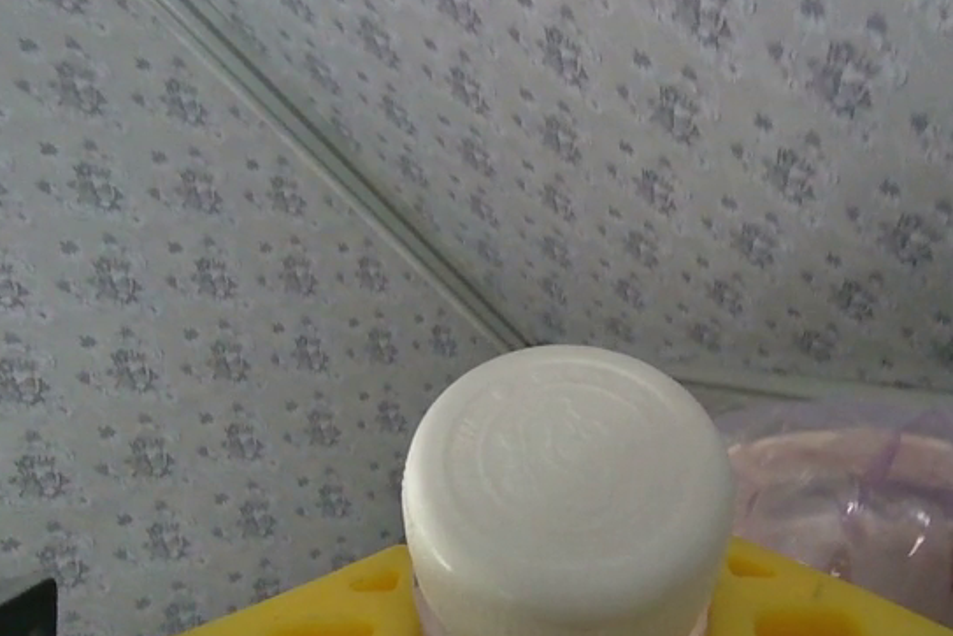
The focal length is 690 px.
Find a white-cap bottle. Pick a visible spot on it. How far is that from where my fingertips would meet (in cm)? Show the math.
Where the fingertips would meet: pixel (555, 578), depth ≈ 9.3 cm
White-cap bottle: pixel (567, 485), depth ≈ 6.4 cm
Ahead = object depth − fingertip depth = 6.4 − 9.3 = -2.9 cm
Right of the fingertips ≈ 0.1 cm
Down from the fingertips ≈ -2.0 cm
Straight-line distance = √(ahead² + right² + down²) = √((-2.9)² + 0.1² + (-2.0)²) = 3.5 cm
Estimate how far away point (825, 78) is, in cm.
37.9
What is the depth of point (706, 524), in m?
0.06
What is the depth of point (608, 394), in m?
0.07
